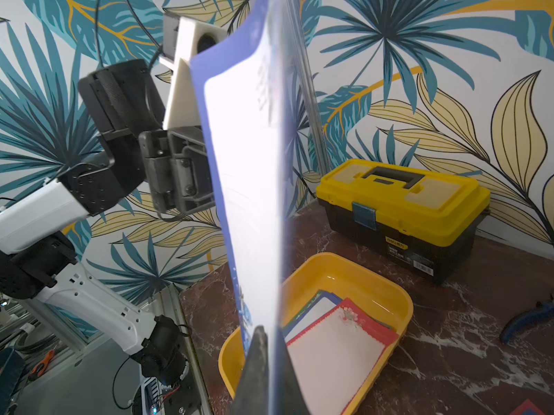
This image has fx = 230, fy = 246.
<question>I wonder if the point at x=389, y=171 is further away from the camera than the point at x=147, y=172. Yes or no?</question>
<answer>yes</answer>
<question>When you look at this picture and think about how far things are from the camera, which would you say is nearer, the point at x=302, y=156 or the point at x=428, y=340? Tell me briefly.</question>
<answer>The point at x=428, y=340, it seems.</answer>
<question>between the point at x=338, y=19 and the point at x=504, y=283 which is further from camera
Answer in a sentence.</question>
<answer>The point at x=338, y=19 is deeper.</answer>
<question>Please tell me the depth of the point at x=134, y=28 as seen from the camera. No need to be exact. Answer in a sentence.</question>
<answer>The point at x=134, y=28 sits about 0.55 m away.</answer>
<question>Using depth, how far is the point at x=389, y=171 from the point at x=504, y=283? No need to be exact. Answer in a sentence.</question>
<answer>It's about 0.31 m.</answer>
